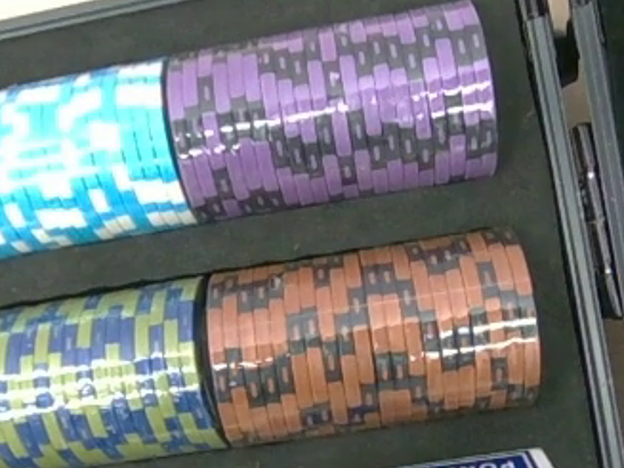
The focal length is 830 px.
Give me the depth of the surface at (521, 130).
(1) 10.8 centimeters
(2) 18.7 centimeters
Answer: 2
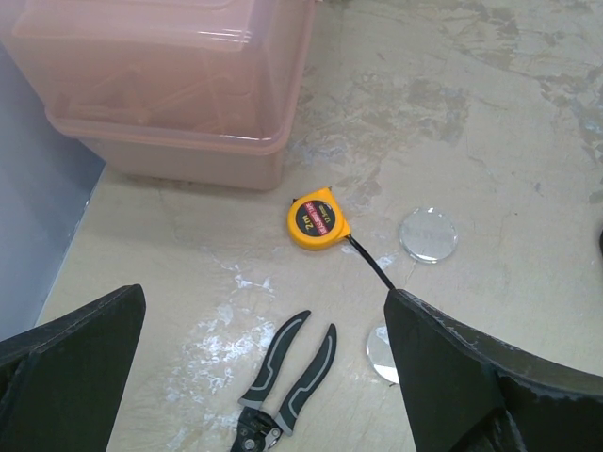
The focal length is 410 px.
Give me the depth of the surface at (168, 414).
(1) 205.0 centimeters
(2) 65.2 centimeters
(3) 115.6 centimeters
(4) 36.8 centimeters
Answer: 4
